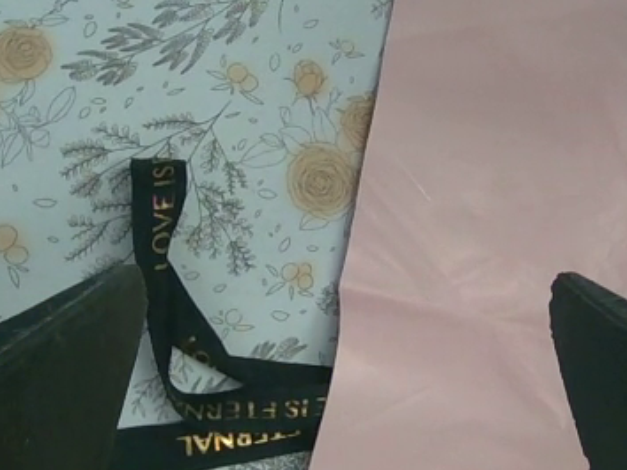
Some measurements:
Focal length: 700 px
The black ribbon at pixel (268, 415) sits 20.0 cm from the gripper's fingertips.
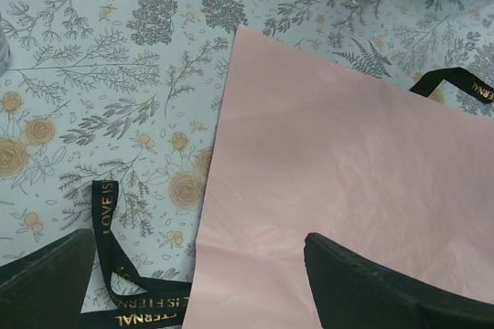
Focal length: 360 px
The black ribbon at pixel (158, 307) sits 21.3 cm from the gripper's fingertips.
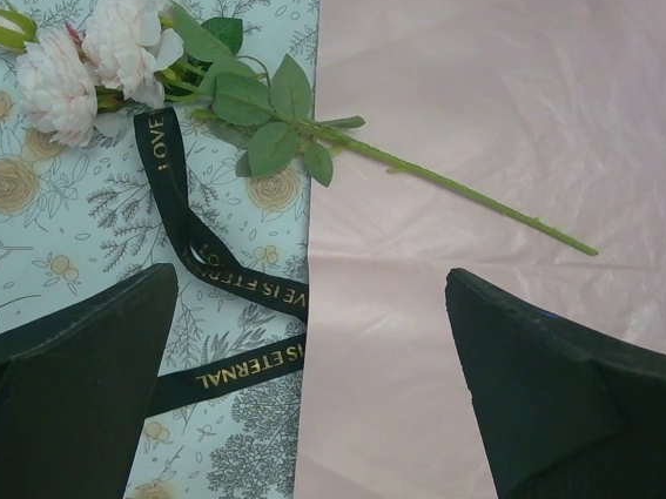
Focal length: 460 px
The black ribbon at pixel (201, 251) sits 19.0 cm from the gripper's fingertips.
